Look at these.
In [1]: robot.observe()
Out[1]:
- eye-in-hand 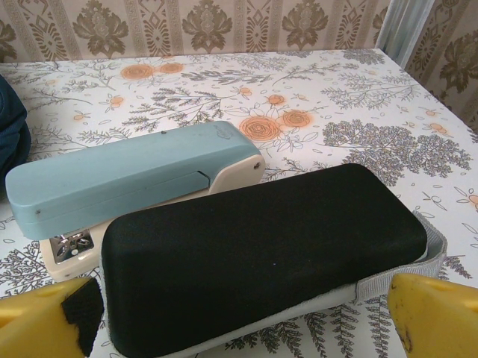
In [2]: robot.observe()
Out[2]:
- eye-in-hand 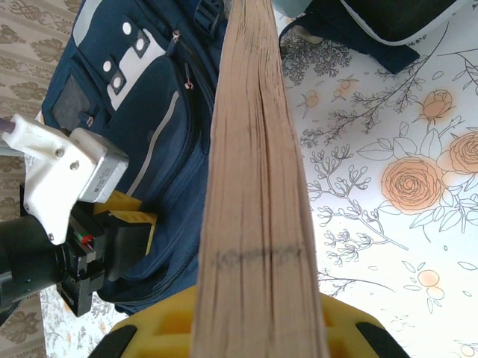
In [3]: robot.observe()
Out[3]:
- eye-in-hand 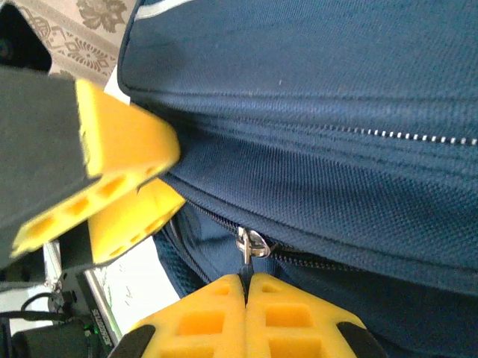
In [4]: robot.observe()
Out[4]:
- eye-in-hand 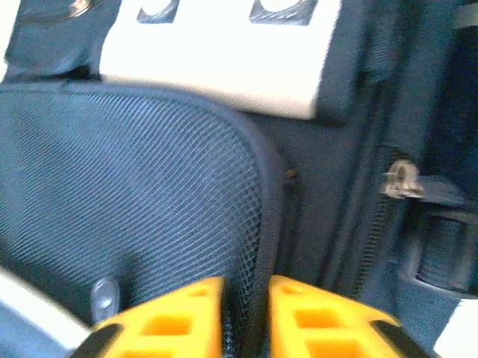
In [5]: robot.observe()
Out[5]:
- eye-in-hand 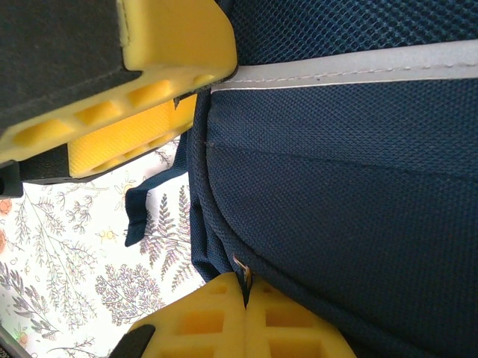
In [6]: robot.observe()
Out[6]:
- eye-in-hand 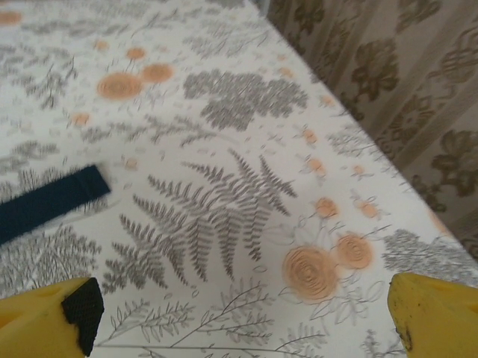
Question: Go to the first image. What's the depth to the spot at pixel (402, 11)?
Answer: ~40.9 cm.

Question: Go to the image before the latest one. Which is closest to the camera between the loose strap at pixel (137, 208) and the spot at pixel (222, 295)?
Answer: The spot at pixel (222, 295).

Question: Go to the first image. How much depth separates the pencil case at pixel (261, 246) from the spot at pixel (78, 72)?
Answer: ~20.6 cm.

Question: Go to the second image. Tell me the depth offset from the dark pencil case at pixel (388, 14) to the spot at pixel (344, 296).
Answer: ~4.8 cm.

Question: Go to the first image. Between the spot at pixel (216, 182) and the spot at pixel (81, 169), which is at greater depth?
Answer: The spot at pixel (216, 182).

